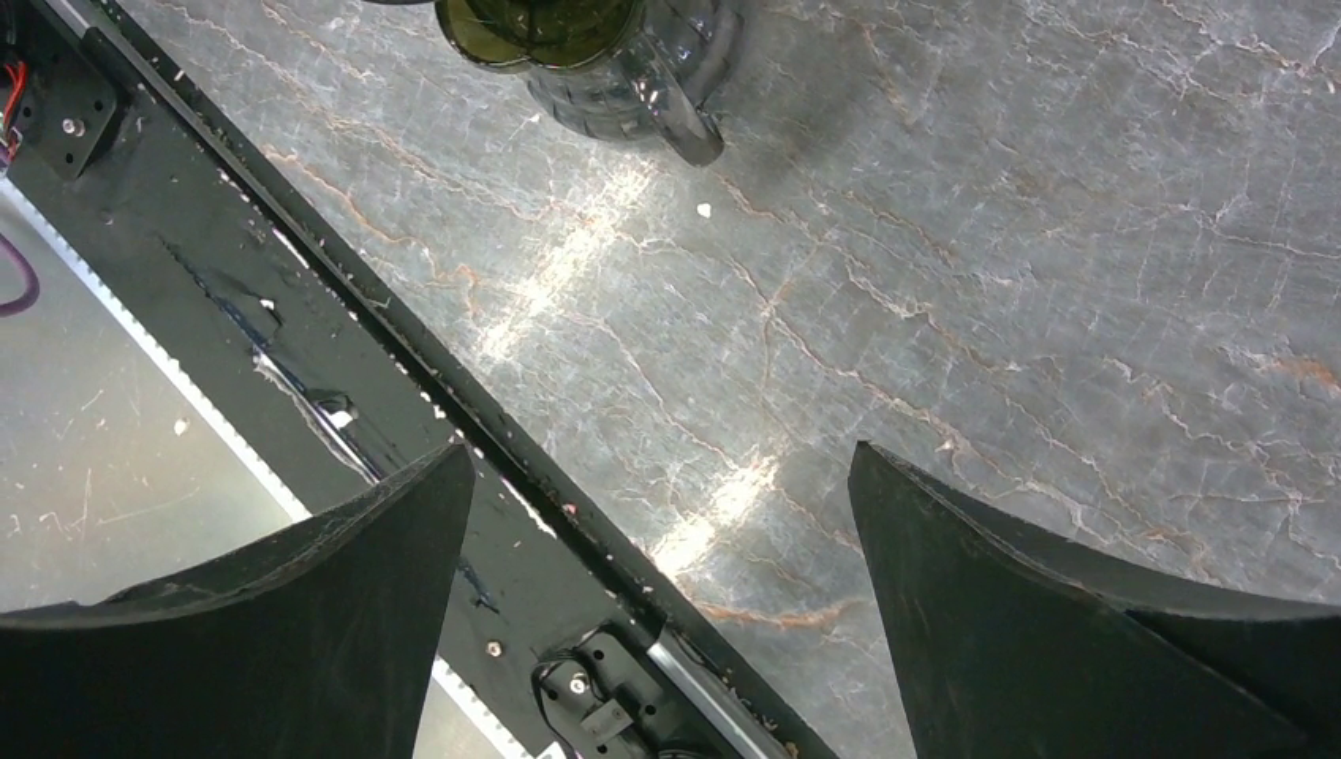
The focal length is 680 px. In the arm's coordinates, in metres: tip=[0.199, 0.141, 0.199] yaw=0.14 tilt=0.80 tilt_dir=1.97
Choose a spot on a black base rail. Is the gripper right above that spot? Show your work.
Black base rail: at (317, 317)
Spot straight below the gripper: (762, 371)
Error right in the image ≈ -0.256 m
Error up in the image ≈ 0.026 m
Image right, in the arm's axes = (cos(yaw), sin(yaw)) = (cos(0.14), sin(0.14)) = (0.990, 0.140)
Image up, in the arm's axes = (-sin(yaw), cos(yaw)) = (-0.140, 0.990)
Move = error right × image right + error up × image up = -0.256 × (0.990, 0.140) + 0.026 × (-0.140, 0.990) = (-0.257, -0.010) m
Goal = tip + move = (0.199, 0.141) + (-0.257, -0.010) = (-0.058, 0.131) m
Distance to move = √((-0.257)² + (-0.010)²) = 0.257 m
Lined up (within 0.02 m)? 0.257 ≥ 0.02, so no
